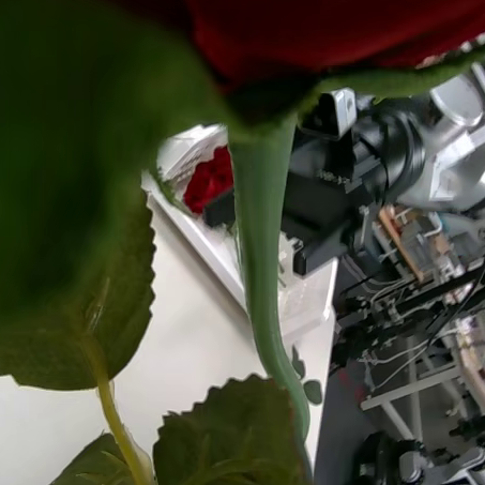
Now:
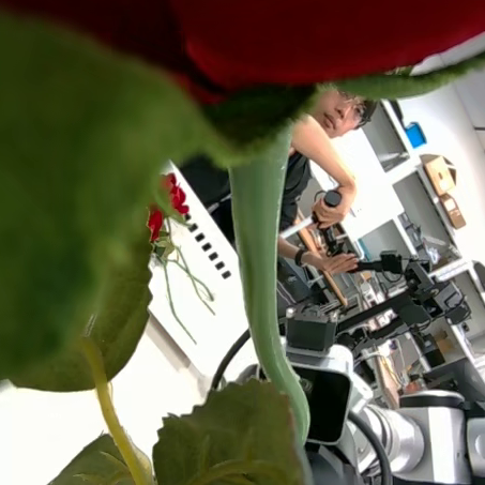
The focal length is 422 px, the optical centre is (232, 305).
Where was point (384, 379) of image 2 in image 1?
[463, 358]
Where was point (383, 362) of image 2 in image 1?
[462, 340]
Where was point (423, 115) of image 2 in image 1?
out of view
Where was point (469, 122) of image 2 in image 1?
out of view
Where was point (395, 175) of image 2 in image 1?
[479, 137]
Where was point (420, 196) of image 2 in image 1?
out of view
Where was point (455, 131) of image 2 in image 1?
out of view
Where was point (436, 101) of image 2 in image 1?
out of view
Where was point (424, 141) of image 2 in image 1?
out of view
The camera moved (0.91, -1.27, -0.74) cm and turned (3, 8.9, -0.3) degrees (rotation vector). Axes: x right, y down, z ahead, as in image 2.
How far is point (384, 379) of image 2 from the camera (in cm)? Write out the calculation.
In image 1: (463, 358)
Lens distortion: small
With the camera's turn undone = (463, 358) rotated by (-3, -8.9, 0.3) degrees = (385, 377)
Disparity in y = 377 − 379 = -2 px, too small to triangulate
Depth by eye ≈ 270.0 cm
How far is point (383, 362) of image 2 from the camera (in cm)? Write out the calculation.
In image 1: (462, 340)
Lens distortion: small
With the camera's turn undone = (462, 340) rotated by (-3, -8.9, 0.3) degrees = (384, 360)
Disparity in y = 360 − 362 = -2 px, too small to triangulate
Depth by eye ≈ 294.8 cm
